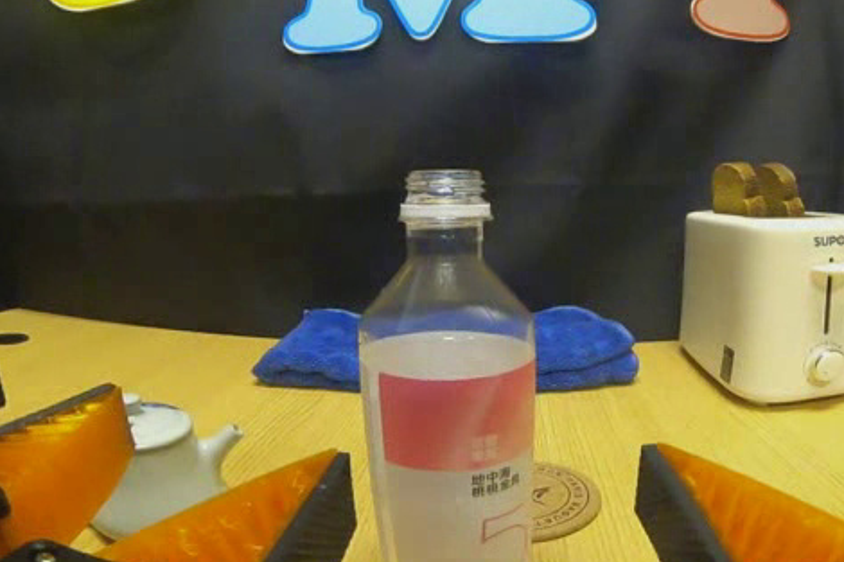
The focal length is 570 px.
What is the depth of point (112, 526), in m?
0.181
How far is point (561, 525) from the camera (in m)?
0.259
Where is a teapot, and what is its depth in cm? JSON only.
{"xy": [169, 480], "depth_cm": 18.9}
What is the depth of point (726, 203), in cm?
51.3
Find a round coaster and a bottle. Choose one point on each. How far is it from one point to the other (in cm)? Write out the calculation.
Round coaster: pixel (568, 498), depth ≈ 28.9 cm
Bottle: pixel (449, 322), depth ≈ 17.1 cm
Gap across the image ≈ 15.8 cm
Depth gap = 28.9 - 17.1 = 11.8 cm
Distance = √(gap across the image² + depth gap²) = √(15.8² + 11.8²) = 19.7 cm
